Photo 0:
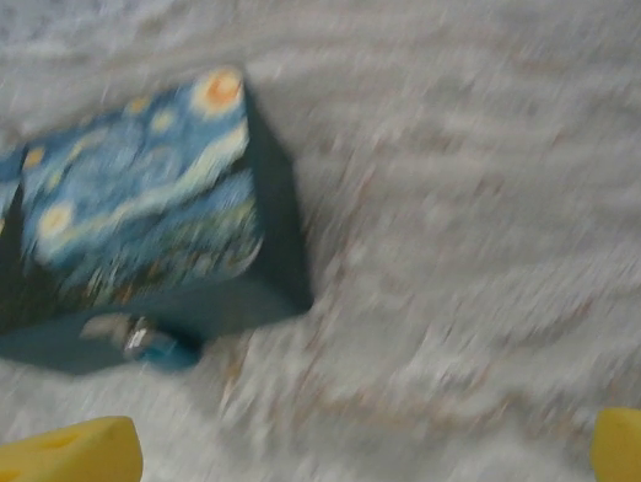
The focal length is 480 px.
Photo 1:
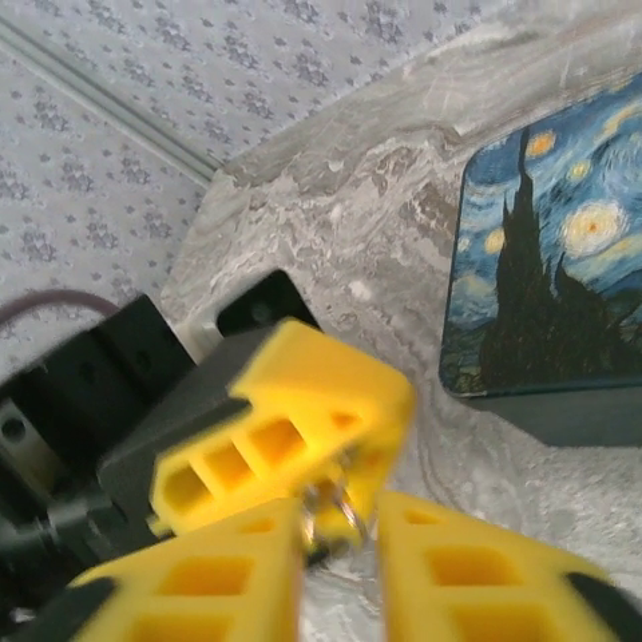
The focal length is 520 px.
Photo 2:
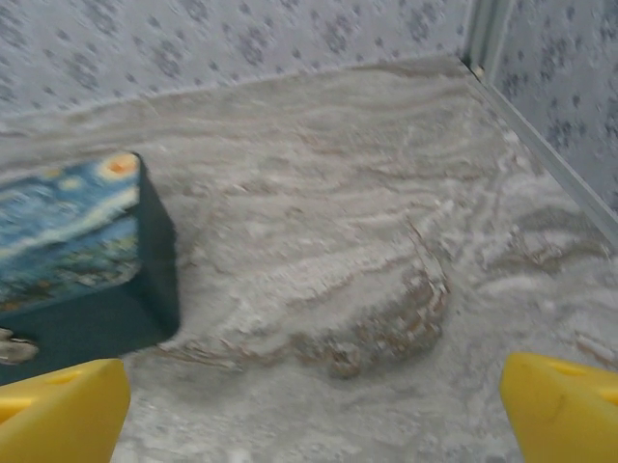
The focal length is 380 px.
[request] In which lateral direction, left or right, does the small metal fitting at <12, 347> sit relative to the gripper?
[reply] left
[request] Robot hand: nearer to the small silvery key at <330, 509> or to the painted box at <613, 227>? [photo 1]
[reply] small silvery key
